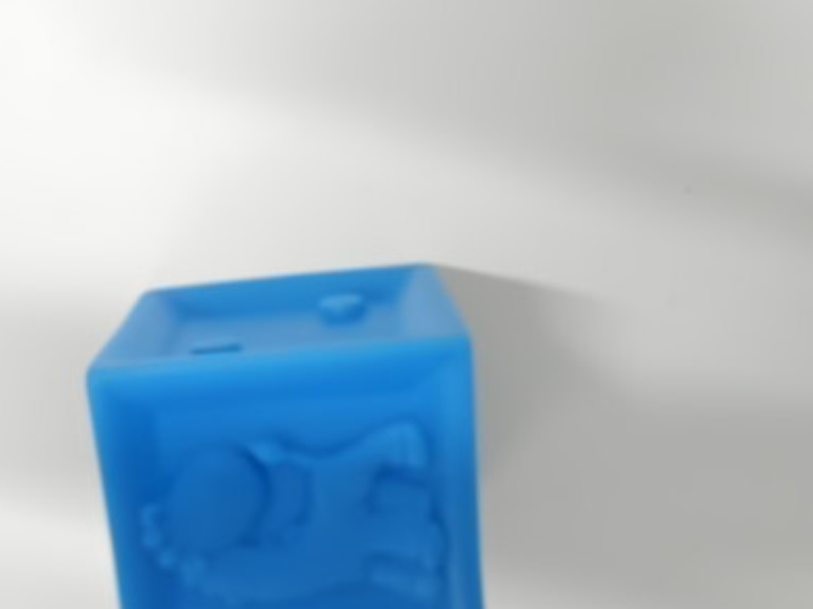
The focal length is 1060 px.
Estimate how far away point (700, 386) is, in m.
0.20
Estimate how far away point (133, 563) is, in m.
0.15
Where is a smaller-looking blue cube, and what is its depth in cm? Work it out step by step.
Position in the image: (285, 420)
Edges: (107, 499), (474, 466)
Size in pixels = √((474 - 107)² + (499 - 466)²) = 368 px
Real size ≈ 5.1 cm
Depth = focal length · real size / size in pixels = 1060 · 5.1 / 368 = 14.7 cm
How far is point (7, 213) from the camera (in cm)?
19.0
